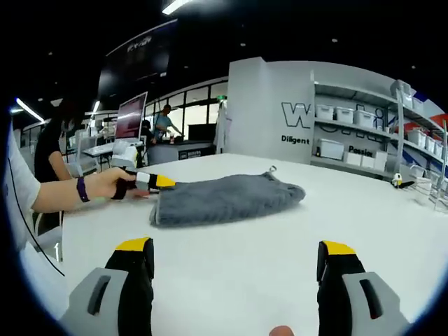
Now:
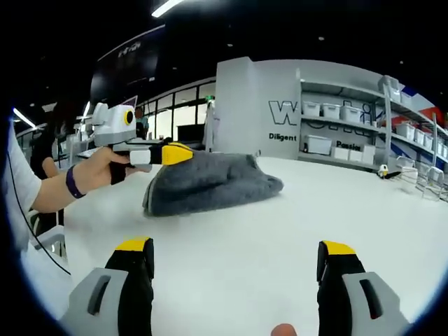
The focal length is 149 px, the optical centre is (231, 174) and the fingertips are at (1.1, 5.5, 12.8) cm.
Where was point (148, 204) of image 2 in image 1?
[156, 215]
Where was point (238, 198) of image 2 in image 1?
[256, 207]
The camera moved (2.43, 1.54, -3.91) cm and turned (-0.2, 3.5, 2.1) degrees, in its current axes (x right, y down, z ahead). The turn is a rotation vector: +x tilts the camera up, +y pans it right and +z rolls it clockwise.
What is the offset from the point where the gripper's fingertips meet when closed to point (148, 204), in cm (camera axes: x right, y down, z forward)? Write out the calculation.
Match in image 1: (156, 215)
Lens distortion: large, but it has little effect on this depth
Corrected for the turn = (156, 215) rotated by (0.2, -3.5, -2.1) degrees = (146, 219)
Parallax in y = 219 - 204 = 15 px
Pixels from centre = 219 - 174 = 45 px
Depth = (focal length * move down - pixels from centre * move ahead) / parallax = (149 * 1.54 - 45 * (-3.91)) / 15 = (229.46 - (-175.95)) / 15 = 405.41 / 15 = 27.0 cm
Right of the camera: about -17.2 cm
Down from the camera: about 6.3 cm
Offset = (right, down, depth) - fingertips = (-17.2, 6.3, 27.0) - (1.1, 5.5, 12.8) = (-18.3, 0.8, 14.2) cm
Between the fingers? no
